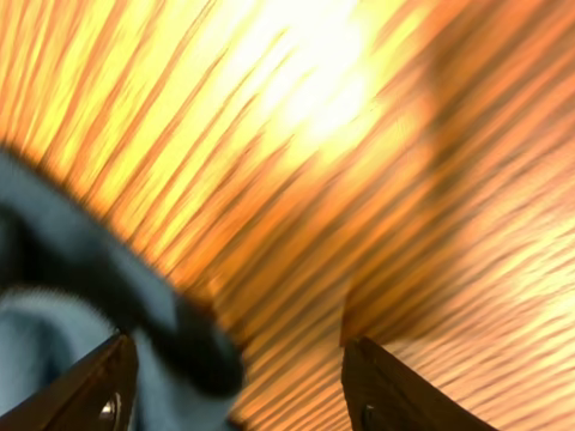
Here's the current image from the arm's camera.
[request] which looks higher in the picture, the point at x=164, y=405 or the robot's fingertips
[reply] the robot's fingertips
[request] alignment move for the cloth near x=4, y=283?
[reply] left by 72 millimeters, up by 2 millimeters
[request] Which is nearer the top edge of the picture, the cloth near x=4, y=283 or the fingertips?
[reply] the cloth near x=4, y=283
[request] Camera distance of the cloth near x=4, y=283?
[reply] 119 millimeters
